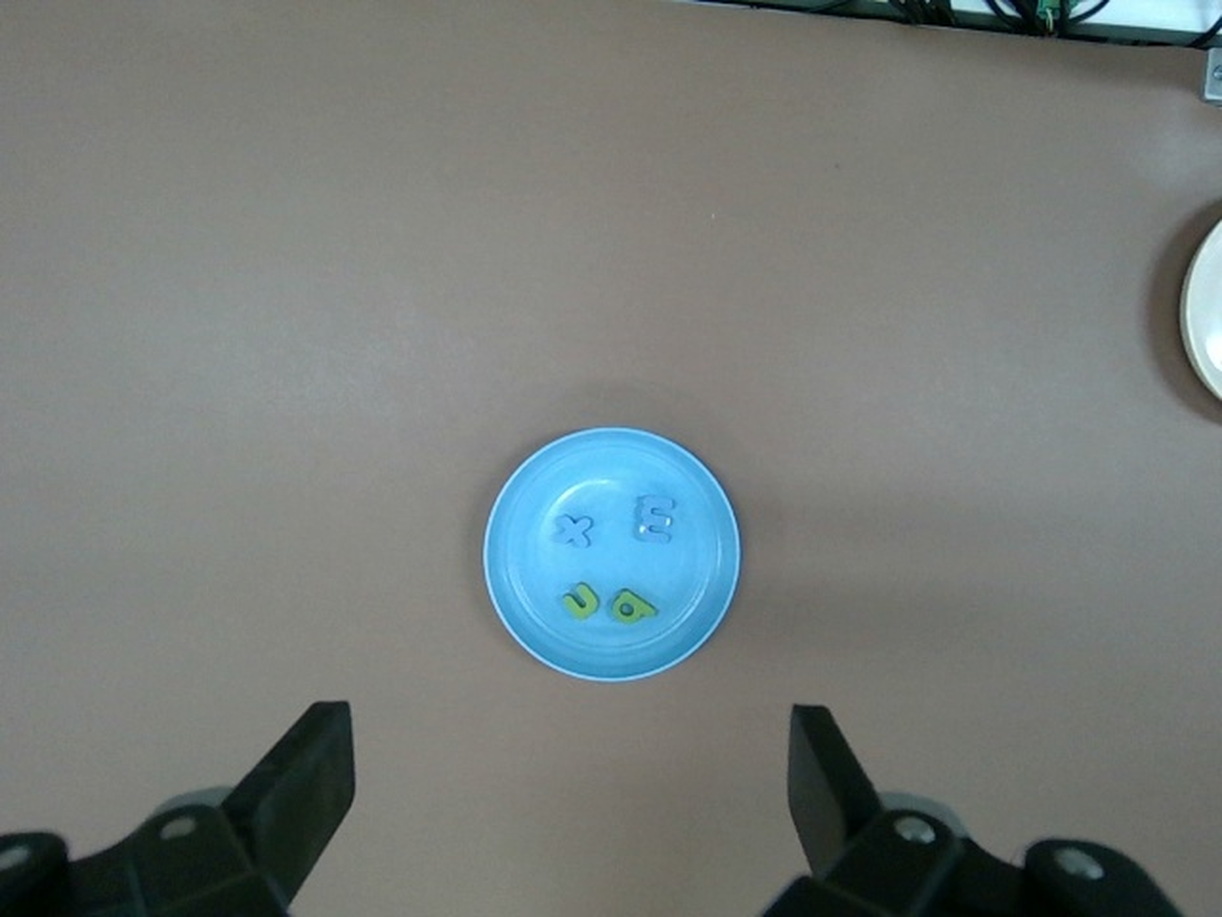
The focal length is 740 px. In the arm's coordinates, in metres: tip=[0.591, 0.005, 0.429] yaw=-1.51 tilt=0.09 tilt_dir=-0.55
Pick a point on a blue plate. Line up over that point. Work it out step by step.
Blue plate: at (526, 595)
Where the gripper would land: (578, 537)
Gap right in the image ≈ -0.043 m
Gap up in the image ≈ -0.045 m
Image right, in the arm's axes = (cos(yaw), sin(yaw)) = (cos(-1.51), sin(-1.51)) = (0.061, -0.998)
Image up, in the arm's axes = (-sin(yaw), cos(yaw)) = (0.998, 0.061)
Move = gap right × image right + gap up × image up = -0.043 × (0.061, -0.998) + (-0.045) × (0.998, 0.061) = (-0.048, 0.040) m
Goal = tip + move = (0.591, 0.005) + (-0.048, 0.040) = (0.543, 0.045) m
Distance to move = √((-0.048)² + 0.040²) = 0.062 m
Lined up already (within 0.02 m)? 0.062 ≥ 0.02, so no
